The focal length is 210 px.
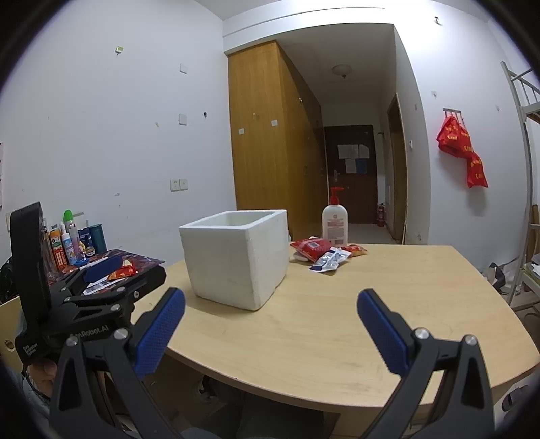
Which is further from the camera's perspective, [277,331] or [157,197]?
[157,197]

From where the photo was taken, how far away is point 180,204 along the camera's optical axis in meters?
1.436

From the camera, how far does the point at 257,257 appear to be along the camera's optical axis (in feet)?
1.173

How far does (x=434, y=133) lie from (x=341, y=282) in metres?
1.633

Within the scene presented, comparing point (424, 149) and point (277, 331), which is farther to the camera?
point (424, 149)

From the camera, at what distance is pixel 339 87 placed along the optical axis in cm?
279.7

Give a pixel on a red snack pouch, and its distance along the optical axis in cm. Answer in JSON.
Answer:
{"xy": [308, 245], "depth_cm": 56.6}

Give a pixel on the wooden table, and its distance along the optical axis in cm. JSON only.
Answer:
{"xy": [421, 304], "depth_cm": 30.2}

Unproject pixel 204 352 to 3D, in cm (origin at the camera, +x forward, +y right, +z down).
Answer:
(26.3, -10.1, 18.5)

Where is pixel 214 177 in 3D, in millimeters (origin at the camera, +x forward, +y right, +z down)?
(1794, -506, -477)

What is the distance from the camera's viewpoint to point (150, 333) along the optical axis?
6.9 cm

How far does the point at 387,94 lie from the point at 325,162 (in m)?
1.969

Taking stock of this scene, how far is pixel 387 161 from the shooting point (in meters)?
3.102

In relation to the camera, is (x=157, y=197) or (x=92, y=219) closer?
(x=92, y=219)

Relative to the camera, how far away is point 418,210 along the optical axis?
65.22 inches

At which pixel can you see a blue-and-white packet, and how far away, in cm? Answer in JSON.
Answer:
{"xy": [329, 259], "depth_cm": 52.4}

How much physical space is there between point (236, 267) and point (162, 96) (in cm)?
150.0

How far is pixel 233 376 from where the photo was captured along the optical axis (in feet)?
0.718

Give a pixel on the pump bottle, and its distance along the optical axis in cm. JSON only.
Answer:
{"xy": [335, 221], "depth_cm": 61.8}

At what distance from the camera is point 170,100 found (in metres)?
1.212

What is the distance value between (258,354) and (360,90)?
4.006 m
